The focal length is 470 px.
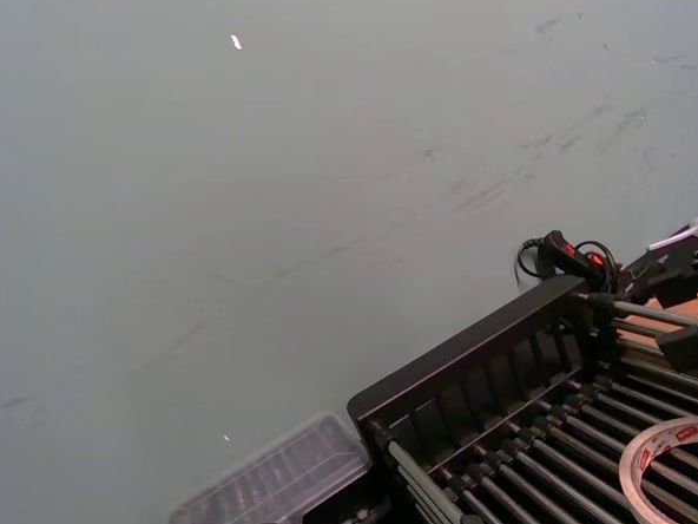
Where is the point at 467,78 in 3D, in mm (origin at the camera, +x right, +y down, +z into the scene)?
(119, -184, 463)

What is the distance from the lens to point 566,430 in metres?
0.389

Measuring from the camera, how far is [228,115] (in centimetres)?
39.4

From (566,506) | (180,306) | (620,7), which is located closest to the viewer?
(566,506)

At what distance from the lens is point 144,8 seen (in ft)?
1.169

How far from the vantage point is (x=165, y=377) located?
1.400 feet

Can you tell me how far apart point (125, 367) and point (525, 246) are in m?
0.430

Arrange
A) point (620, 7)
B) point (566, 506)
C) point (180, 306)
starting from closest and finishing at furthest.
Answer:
point (566, 506) → point (180, 306) → point (620, 7)

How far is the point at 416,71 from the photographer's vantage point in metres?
0.440

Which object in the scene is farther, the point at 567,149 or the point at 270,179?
the point at 567,149

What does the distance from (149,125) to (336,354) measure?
0.270 meters

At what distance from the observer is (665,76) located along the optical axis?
1.837 feet

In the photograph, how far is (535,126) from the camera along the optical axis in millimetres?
505

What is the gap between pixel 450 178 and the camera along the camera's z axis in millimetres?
481

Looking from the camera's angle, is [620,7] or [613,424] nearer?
[613,424]

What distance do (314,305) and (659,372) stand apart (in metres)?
0.302

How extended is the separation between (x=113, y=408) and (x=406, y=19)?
43.9cm

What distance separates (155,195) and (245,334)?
0.148 m

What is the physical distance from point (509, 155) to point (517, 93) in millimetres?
64

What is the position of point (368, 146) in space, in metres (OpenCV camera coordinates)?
(0.019, -0.109, 0.441)

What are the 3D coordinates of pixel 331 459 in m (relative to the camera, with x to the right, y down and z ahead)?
(-0.015, 0.175, 0.415)

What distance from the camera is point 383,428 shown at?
37.3 cm
